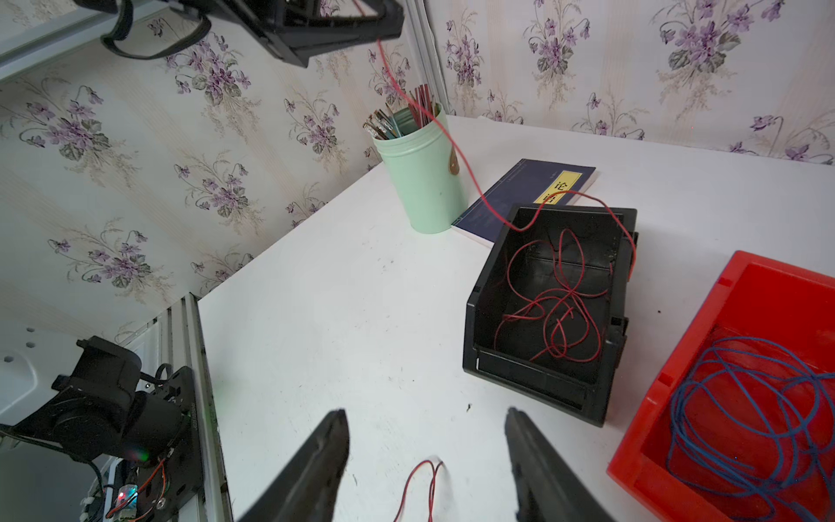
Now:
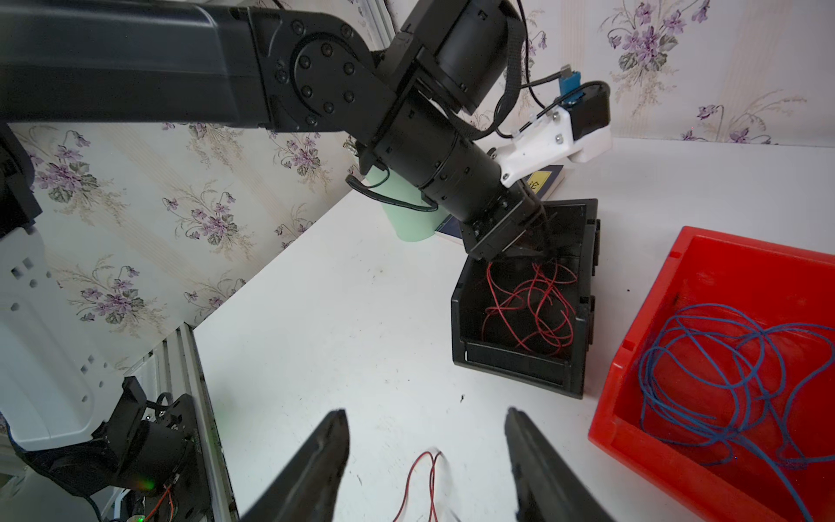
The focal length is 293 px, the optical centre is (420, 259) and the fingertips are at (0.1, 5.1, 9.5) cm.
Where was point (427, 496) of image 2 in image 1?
[426, 507]
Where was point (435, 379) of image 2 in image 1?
[441, 384]
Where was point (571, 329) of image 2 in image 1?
[598, 350]
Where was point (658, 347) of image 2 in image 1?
[693, 382]
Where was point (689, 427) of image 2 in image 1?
[722, 474]
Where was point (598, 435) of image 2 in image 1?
[619, 472]
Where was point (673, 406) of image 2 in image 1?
[705, 448]
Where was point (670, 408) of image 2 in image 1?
[701, 450]
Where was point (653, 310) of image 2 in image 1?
[697, 342]
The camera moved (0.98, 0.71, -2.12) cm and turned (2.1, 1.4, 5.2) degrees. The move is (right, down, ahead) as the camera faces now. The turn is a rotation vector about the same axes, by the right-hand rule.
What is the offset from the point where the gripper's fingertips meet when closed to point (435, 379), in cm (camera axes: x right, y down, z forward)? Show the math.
In image 1: (441, 384)
Lens distortion: small
With the camera's turn undone = (441, 384) rotated by (-2.1, -1.4, -5.2) degrees = (446, 394)
Parallax in y = 394 − 379 = 15 px
Pixels from centre = 394 − 259 = 135 px
Depth = (focal length × move down − pixels from centre × move ahead) ÷ parallax = (293 × 0.71 − 135 × (-2.12)) ÷ 15 = (208.03 − (-286.2)) ÷ 15 = 494.23 ÷ 15 = 32.9 cm
Right of the camera ≈ 1.7 cm
Down from the camera ≈ 12.7 cm
Offset = (right, down, depth) − fingertips = (1.7, 12.7, 32.9) − (0.1, 5.1, 9.5) = (1.6, 7.6, 23.4) cm
Between the fingers? no
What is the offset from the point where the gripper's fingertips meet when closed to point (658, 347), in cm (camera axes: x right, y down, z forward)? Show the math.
In image 1: (693, 382)
Lens distortion: small
With the camera's turn undone = (693, 382) rotated by (-2.1, -1.4, -5.2) degrees = (694, 367)
Parallax in x = 694 − 658 = 36 px
Pixels from centre = 694 − 420 = 274 px
Depth = (focal length × move right − pixels from centre × move ahead) ÷ parallax = (293 × 0.98 − 274 × (-2.12)) ÷ 36 = (287.14 − (-580.88)) ÷ 36 = 868.02 ÷ 36 = 24.1 cm
Right of the camera ≈ 19.6 cm
Down from the camera ≈ 6.8 cm
Offset = (right, down, depth) − fingertips = (19.6, 6.8, 24.1) − (0.1, 5.1, 9.5) = (19.5, 1.7, 14.6) cm
Between the fingers? no
